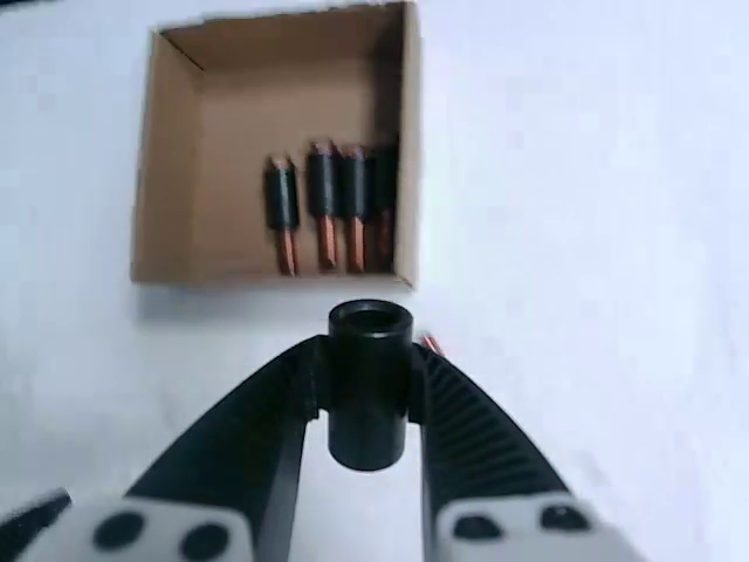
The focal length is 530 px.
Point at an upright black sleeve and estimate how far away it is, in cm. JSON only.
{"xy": [369, 410], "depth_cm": 12.9}
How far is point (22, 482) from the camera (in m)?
0.343
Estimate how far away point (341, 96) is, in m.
0.328
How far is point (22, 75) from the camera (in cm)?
38.4
